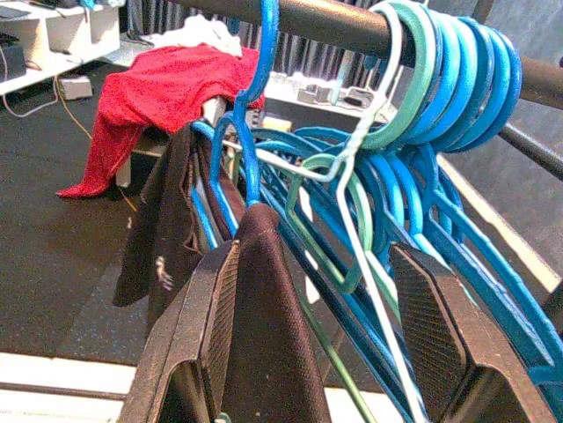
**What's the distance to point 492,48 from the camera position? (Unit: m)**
It's about 0.172 metres away.

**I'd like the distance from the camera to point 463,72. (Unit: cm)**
That's 17.0 centimetres.

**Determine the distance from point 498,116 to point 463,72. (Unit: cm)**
3.3 centimetres

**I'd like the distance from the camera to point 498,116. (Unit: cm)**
The depth is 18.2 centimetres.

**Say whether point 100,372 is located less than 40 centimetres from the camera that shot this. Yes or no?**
no

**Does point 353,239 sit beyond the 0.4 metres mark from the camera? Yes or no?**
no

